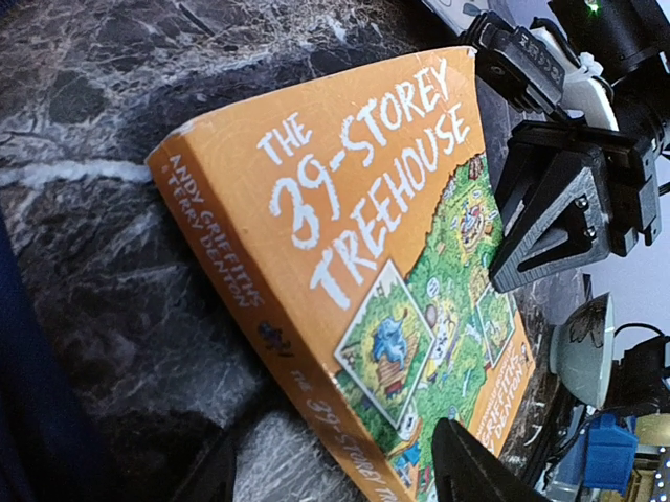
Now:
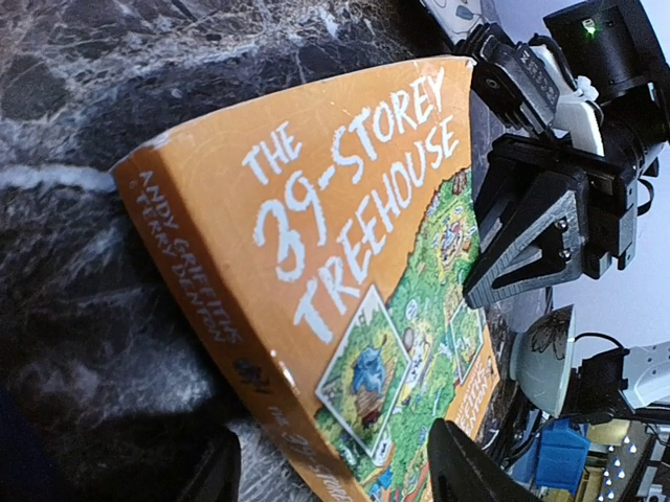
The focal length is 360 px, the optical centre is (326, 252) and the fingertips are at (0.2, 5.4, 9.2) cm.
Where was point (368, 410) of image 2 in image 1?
[391, 381]
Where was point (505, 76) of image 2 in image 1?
[507, 61]
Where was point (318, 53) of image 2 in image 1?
[329, 57]
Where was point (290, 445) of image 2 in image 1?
[315, 413]
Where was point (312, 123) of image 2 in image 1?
[321, 114]
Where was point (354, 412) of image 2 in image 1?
[376, 380]
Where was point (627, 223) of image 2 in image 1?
[648, 195]
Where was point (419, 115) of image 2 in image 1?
[426, 104]
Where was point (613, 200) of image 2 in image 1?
[631, 172]
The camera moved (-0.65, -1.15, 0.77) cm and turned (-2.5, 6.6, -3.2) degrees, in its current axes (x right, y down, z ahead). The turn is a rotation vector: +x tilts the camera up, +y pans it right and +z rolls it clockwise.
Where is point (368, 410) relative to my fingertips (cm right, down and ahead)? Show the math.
In image 1: (391, 381)
Lens distortion: too large to triangulate
Depth ≈ 10.1 cm
Right of the camera ≈ 1.3 cm
Down from the camera ≈ 4.8 cm
From the fingertips = (right, down, depth) − fingertips = (1.3, 4.8, 10.1) − (0.2, 5.4, 9.2) = (1.1, -0.6, 0.9) cm
Between the fingers? maybe
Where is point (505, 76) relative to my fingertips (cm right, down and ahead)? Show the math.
In image 1: (507, 61)
Lens distortion: too large to triangulate
Depth ≈ 12.6 cm
Right of the camera ≈ 7.5 cm
Down from the camera ≈ -7.4 cm
From the fingertips = (right, down, depth) − fingertips = (7.5, -7.4, 12.6) − (0.2, 5.4, 9.2) = (7.3, -12.8, 3.4) cm
Between the fingers? no
